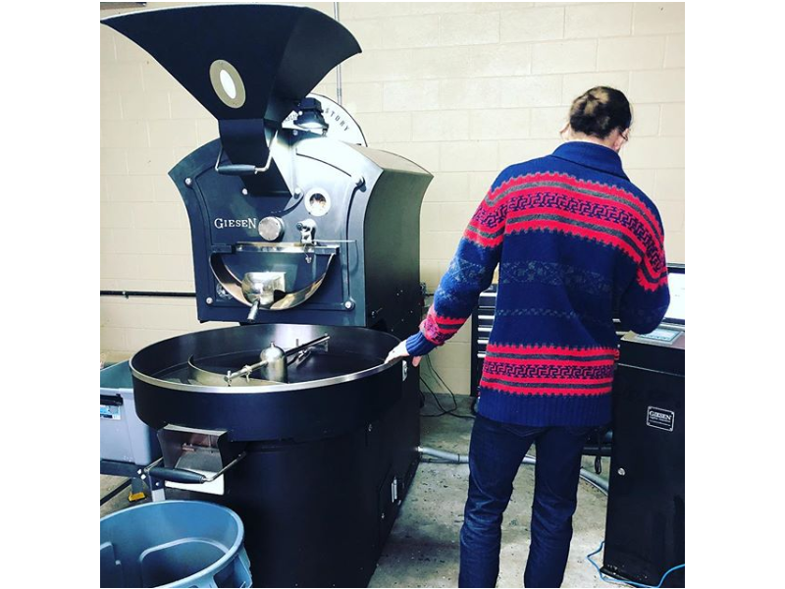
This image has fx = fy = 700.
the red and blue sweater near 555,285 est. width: 1.8ft
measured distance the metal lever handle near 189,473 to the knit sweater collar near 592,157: 4.1ft
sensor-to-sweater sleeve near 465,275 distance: 6.0ft
